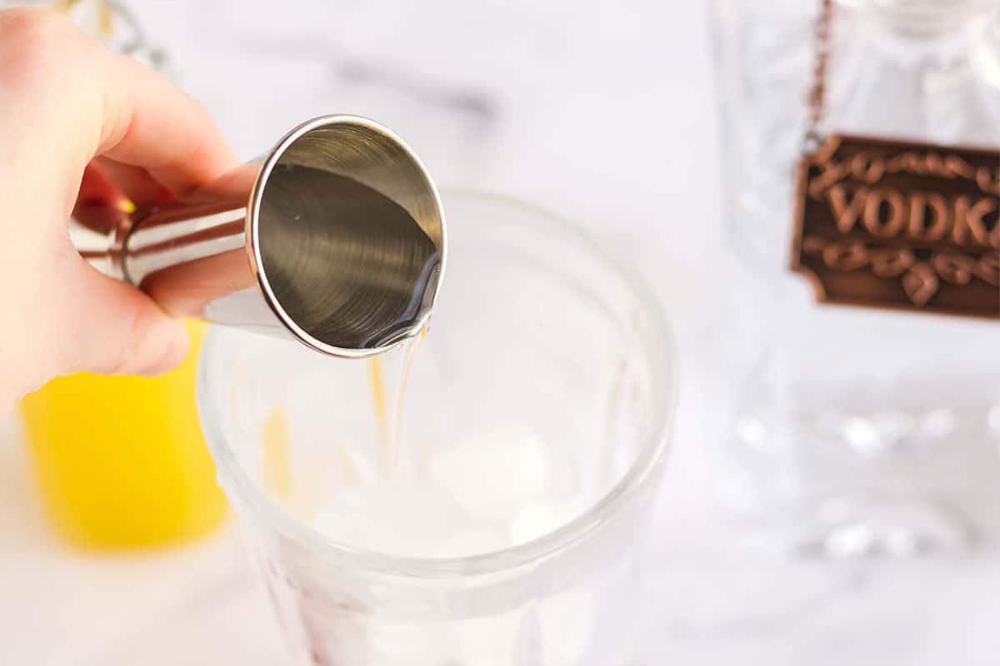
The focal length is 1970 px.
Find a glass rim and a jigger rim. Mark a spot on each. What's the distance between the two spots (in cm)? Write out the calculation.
Glass rim: at (536, 544), depth ~ 36.0 cm
Jigger rim: at (256, 226), depth ~ 33.8 cm
Gap in the image plane ~ 7.5 cm
Depth gap = 36.0 - 33.8 = 2.2 cm
Straight-line distance = sqrt(gap in the image plane**2 + depth gap**2) = sqrt(7.5**2 + 2.2**2) = 7.8 cm
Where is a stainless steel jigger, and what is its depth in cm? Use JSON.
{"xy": [299, 241], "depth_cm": 37.9}
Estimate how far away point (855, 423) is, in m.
0.481
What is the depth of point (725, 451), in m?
0.491
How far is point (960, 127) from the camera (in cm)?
42.9
